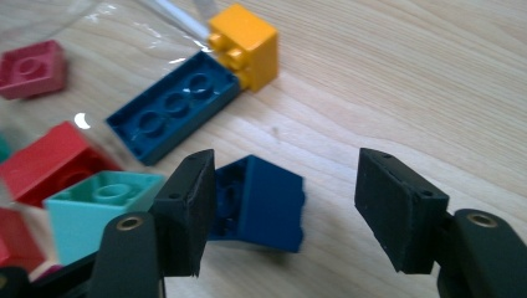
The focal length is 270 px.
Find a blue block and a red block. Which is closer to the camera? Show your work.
Blue block: pixel (158, 119), depth ≈ 13.7 cm
Red block: pixel (59, 160), depth ≈ 10.5 cm
Comparison: 10.5 < 13.7
Closer: red block
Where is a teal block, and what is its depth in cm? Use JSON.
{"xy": [114, 194], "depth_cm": 11.6}
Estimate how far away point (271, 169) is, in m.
0.090
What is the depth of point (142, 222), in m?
0.063
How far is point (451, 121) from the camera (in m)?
0.137
